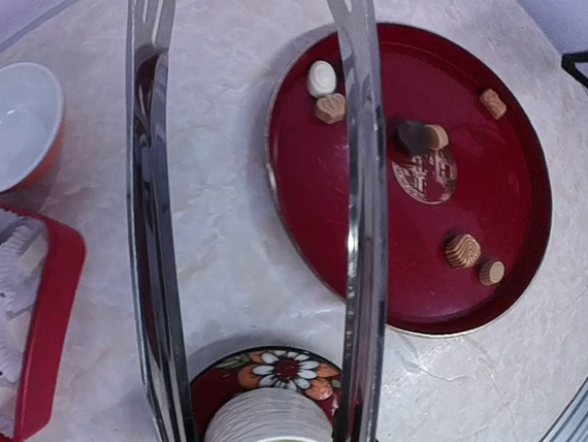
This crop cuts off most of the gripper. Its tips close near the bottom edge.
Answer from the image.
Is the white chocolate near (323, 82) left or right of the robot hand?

right

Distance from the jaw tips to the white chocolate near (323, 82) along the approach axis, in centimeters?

26.4 centimeters

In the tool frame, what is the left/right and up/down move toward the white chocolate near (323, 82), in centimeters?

5.5 centimeters to the right and 8.9 centimeters up

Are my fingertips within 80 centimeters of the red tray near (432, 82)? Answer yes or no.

yes

